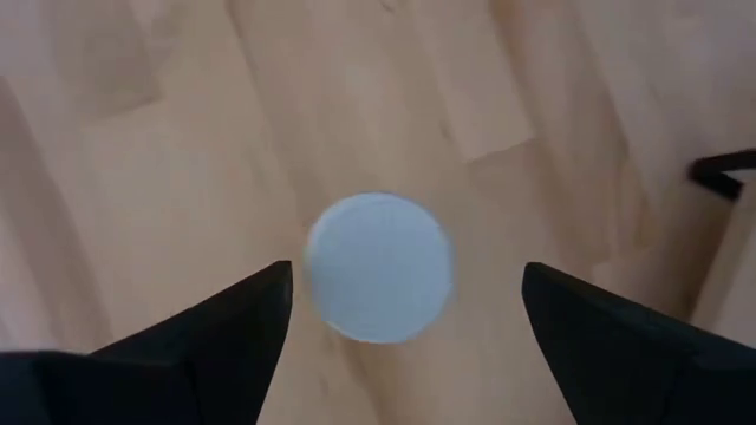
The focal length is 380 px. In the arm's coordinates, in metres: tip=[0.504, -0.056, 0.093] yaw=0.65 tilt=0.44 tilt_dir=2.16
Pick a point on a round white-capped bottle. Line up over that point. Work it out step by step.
Round white-capped bottle: at (380, 268)
Going straight down, the gripper lands at: (415, 282)
Gap right in the image ≈ -0.011 m
Gap up in the image ≈ 0.004 m
Image right, in the arm's axes = (cos(yaw), sin(yaw)) = (cos(0.65), sin(0.65)) = (0.796, 0.605)
Image up, in the arm's axes = (-sin(yaw), cos(yaw)) = (-0.605, 0.796)
Move = gap right * image right + gap up * image up = -0.011 * (0.796, 0.605) + 0.004 * (-0.605, 0.796) = (-0.011, -0.003) m
Target = tip + move = (0.504, -0.056) + (-0.011, -0.003) = (0.493, -0.059) m
Length of the move = sqrt((-0.011)^2 + (-0.003)^2) = 0.011 m
Lined up before the move (within 0.02 m)? 0.011 < 0.02, so yes
